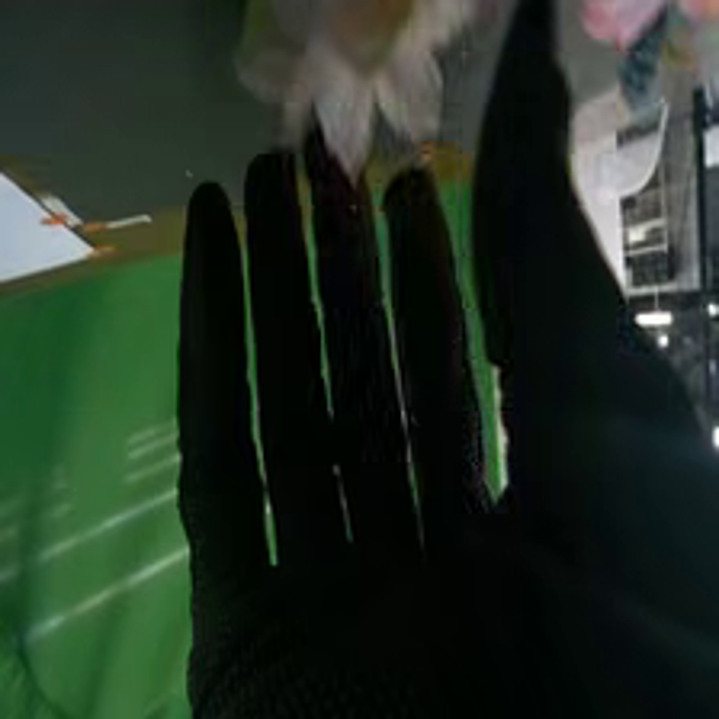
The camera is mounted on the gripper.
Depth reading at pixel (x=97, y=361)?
1.022 m
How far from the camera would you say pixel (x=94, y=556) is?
1.035 m
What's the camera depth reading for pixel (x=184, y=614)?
1.147 m
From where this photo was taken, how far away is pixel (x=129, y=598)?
1.080 m
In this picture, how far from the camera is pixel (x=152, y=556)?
1.104 m
